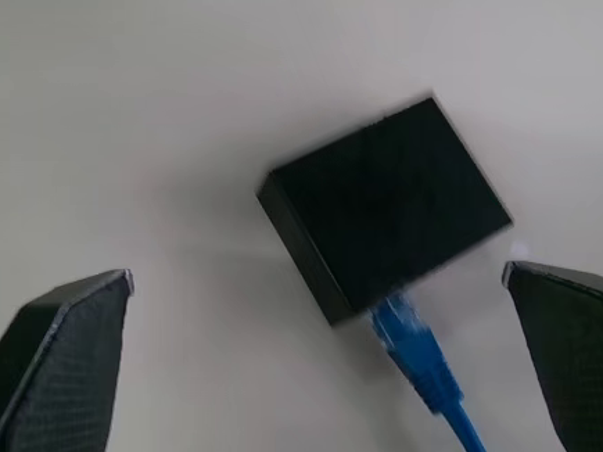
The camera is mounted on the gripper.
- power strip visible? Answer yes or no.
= no
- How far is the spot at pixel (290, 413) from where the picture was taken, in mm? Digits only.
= 129
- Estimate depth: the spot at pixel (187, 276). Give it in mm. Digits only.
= 133
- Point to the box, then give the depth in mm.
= (387, 204), 142 millimetres
